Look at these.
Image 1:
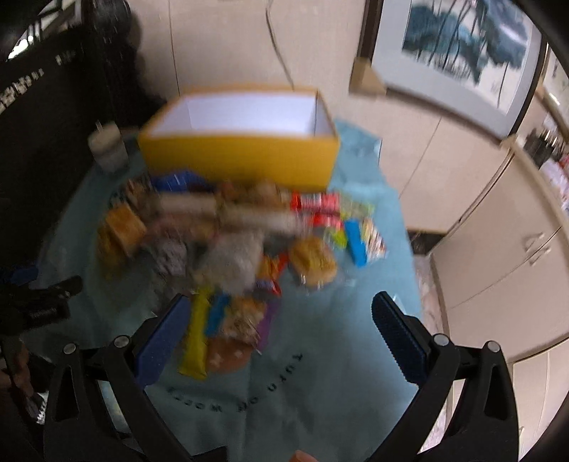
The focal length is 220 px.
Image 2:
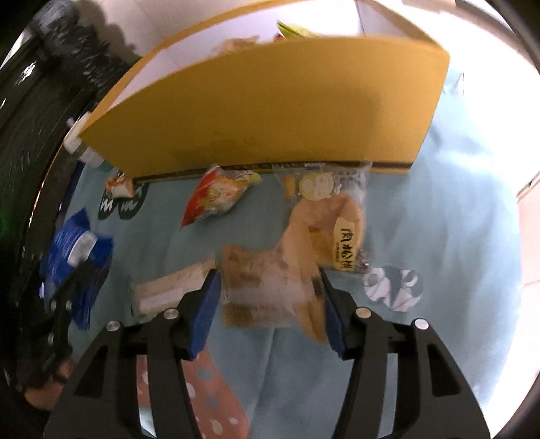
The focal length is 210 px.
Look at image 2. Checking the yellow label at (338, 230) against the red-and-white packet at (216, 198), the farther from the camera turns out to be the red-and-white packet.
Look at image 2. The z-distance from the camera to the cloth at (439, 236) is 4.7 inches.
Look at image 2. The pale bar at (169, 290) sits 6.0 inches from the camera.
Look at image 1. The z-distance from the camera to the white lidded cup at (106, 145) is 12.5 inches.
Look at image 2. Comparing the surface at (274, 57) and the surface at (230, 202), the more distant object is the surface at (230, 202).
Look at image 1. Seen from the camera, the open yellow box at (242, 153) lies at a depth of 12.0 inches.
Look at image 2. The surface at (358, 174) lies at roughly 5.1 inches from the camera.
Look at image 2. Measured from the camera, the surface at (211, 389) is 5.0 inches away.
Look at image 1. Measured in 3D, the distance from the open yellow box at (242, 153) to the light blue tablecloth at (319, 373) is 12.4 inches.
